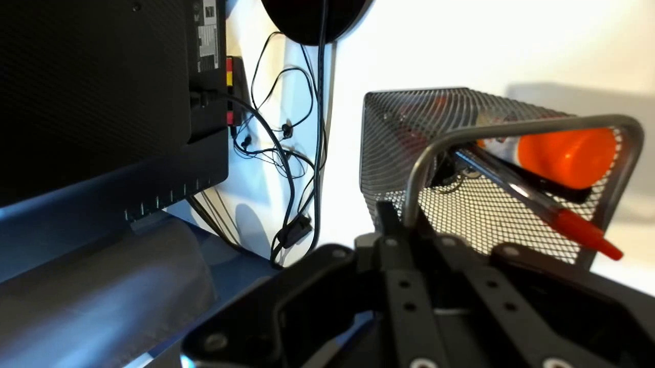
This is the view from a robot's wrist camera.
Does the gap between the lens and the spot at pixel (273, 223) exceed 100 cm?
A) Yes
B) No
B
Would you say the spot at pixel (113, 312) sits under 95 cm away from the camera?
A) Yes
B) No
A
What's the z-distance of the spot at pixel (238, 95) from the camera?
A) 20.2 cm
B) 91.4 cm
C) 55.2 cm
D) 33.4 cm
C
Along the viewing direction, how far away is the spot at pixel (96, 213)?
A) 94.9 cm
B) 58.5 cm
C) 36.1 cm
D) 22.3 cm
C
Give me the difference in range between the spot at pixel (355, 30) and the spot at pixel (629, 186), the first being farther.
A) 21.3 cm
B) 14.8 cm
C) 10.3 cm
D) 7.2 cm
C
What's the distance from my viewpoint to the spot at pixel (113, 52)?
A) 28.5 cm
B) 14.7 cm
A
